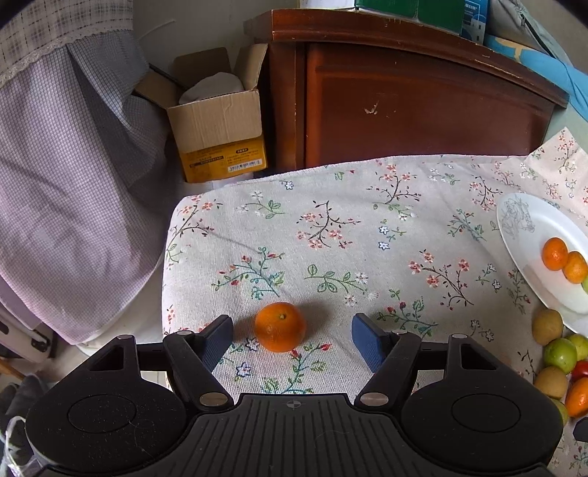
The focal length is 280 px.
Operator: What distance separates the point at (x=433, y=201) from the point at (x=162, y=99) in centimeters? No need to be exact. Digits only.
Robot: 39
Operator: Work out whether the point at (x=162, y=99) or the point at (x=315, y=90) is the more distant one.
Robot: point at (x=162, y=99)
Operator: Camera distance of the point at (x=418, y=184) in centimeters? No need to be exact. Digits only.
Robot: 26
